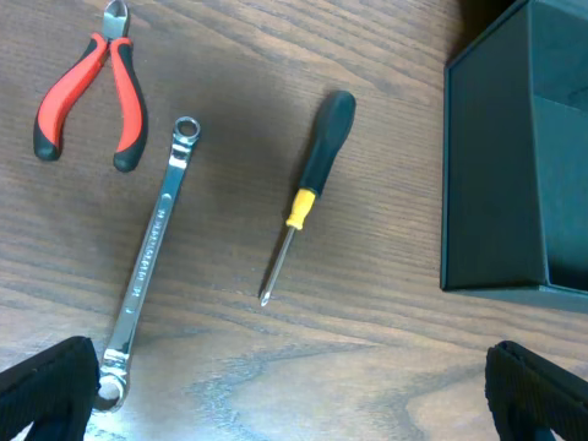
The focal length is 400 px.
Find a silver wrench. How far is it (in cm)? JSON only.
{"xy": [114, 366], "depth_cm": 20.3}
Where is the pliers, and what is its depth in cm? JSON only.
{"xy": [65, 92], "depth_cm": 22.0}
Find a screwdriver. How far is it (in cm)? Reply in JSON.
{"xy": [337, 108], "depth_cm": 25.9}
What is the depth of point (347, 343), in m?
0.25
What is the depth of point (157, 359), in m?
0.21
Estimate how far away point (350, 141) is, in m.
0.28
